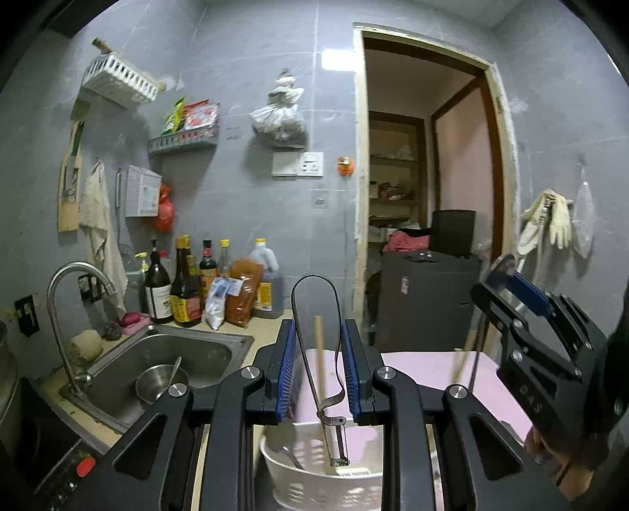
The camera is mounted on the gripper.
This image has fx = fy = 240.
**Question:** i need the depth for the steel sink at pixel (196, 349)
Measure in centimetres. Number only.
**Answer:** 59.4

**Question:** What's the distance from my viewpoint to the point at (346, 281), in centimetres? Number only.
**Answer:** 84.6

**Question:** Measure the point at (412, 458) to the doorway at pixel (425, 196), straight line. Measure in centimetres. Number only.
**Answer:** 220.8

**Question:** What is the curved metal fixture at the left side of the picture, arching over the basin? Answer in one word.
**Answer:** Faucet

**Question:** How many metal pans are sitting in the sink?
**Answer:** There is one metal pan in the sink.

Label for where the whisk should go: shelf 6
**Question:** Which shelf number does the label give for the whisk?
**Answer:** The label gives shelf 6 for the whisk.

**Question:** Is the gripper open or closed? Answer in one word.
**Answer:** Open

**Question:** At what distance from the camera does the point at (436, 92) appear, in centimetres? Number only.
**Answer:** 150.6

